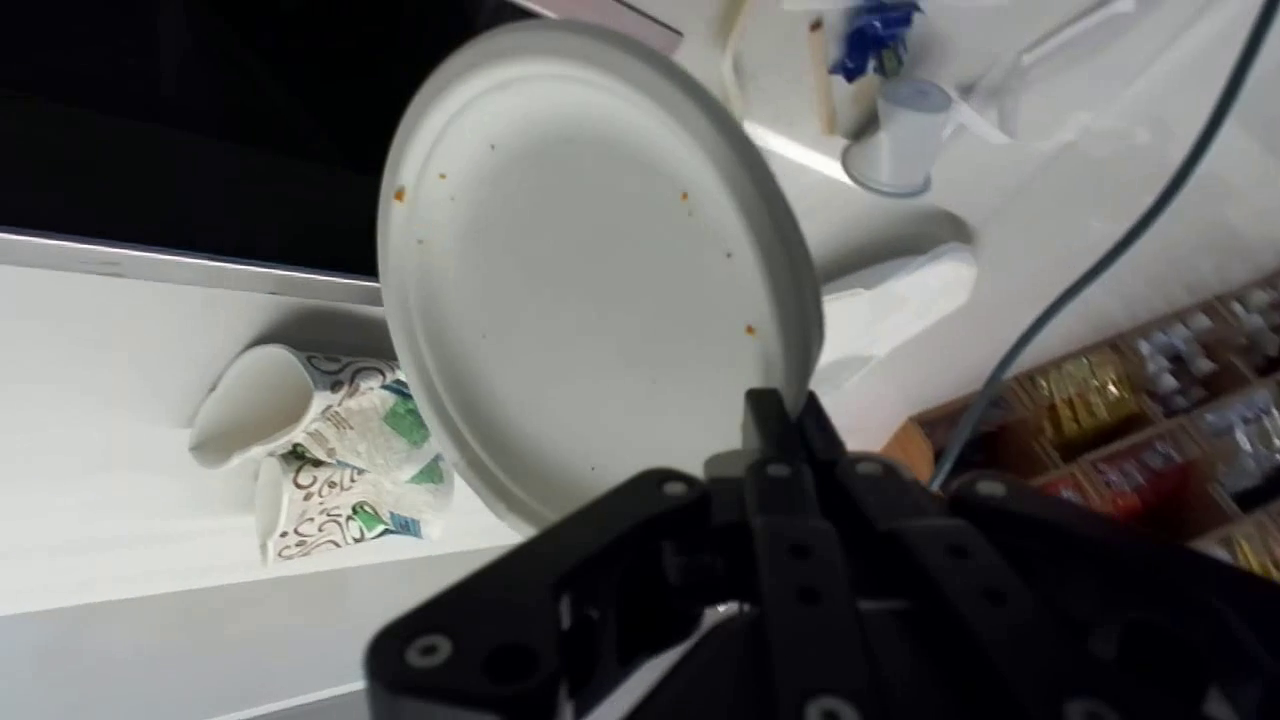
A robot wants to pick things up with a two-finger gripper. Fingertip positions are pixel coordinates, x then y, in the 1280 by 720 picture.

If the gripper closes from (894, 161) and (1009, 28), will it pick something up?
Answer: No

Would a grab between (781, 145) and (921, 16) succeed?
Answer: No

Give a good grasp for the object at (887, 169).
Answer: [[848, 185], [957, 57]]

